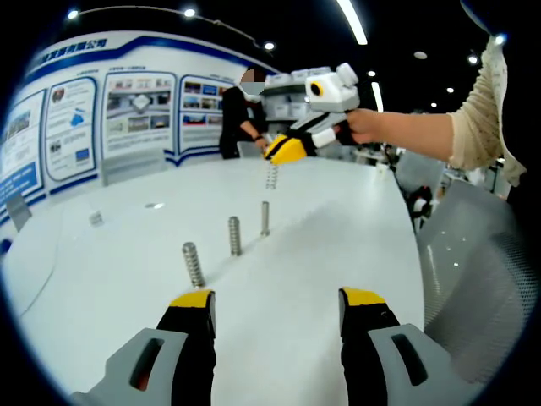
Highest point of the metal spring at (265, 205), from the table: 0.056 m
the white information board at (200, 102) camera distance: 1.964 m
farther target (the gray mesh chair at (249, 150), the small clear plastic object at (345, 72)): the gray mesh chair
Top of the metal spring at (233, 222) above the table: 0.056 m
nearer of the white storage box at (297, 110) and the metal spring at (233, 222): the metal spring
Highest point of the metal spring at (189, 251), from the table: 0.057 m
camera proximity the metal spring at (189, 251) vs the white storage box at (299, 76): the metal spring
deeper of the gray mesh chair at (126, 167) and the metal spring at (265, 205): the gray mesh chair
